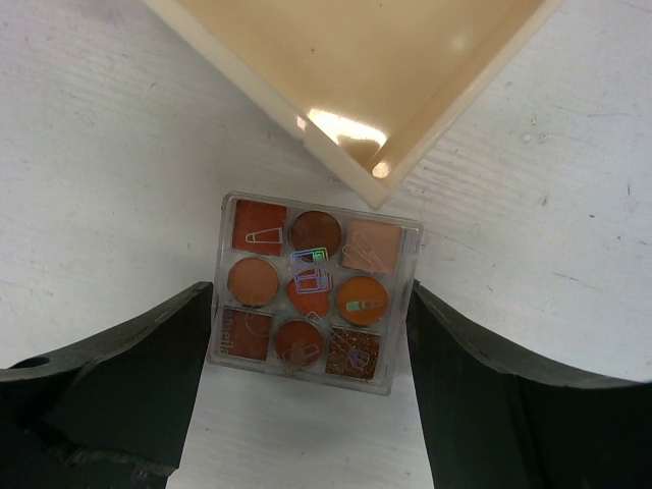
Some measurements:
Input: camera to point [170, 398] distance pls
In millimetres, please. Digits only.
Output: 107
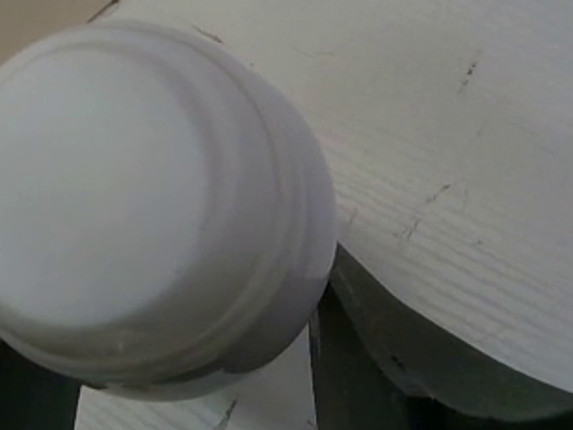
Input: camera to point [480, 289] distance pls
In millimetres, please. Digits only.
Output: 201
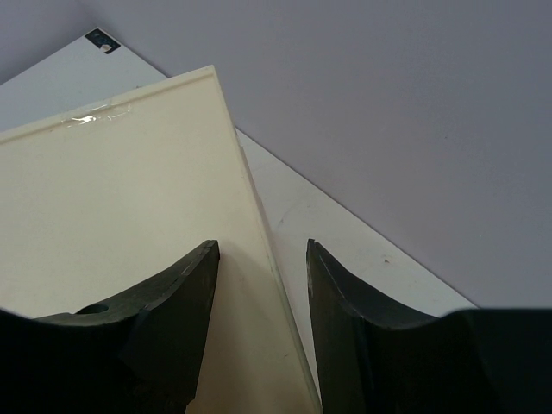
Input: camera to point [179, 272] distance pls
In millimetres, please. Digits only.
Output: 103
